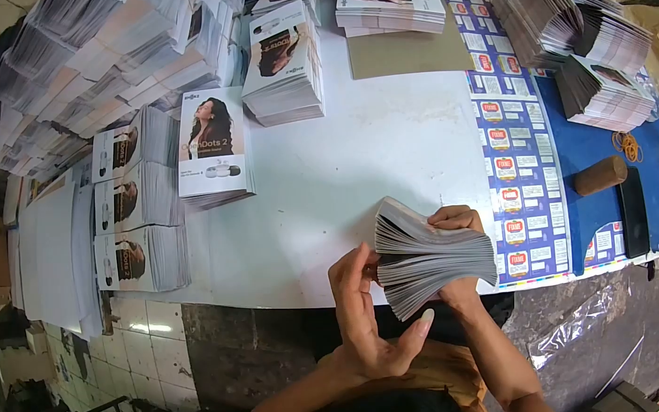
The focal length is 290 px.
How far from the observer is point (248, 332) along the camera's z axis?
3.948 feet

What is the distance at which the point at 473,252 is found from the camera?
8.27 inches

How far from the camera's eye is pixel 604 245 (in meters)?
0.312

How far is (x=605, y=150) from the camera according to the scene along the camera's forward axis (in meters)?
0.333

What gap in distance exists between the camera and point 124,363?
132.3cm

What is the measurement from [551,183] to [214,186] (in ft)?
1.657

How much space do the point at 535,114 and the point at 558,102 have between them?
0.067m

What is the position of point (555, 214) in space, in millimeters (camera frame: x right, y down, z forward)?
(351, 6, 346)

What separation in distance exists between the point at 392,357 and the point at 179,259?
0.366 meters

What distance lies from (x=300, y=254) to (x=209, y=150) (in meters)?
0.201

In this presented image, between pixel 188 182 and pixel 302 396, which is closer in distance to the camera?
pixel 302 396

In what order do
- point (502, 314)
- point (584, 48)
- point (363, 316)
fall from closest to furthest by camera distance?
point (363, 316)
point (584, 48)
point (502, 314)

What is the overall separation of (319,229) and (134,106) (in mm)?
391

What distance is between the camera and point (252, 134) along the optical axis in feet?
1.477

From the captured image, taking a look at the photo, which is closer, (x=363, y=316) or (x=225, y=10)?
(x=363, y=316)

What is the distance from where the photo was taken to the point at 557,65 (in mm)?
342

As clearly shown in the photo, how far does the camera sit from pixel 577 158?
34.4 centimetres

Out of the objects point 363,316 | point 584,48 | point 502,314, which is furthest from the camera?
point 502,314

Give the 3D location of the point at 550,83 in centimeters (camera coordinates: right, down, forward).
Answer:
(39.2, -23.4, 37.1)

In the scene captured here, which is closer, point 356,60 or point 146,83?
point 146,83

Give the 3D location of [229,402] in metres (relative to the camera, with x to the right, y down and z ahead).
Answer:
(-0.535, 0.991, 1.153)

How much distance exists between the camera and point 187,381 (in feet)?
4.013

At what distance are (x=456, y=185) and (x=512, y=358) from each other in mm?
263
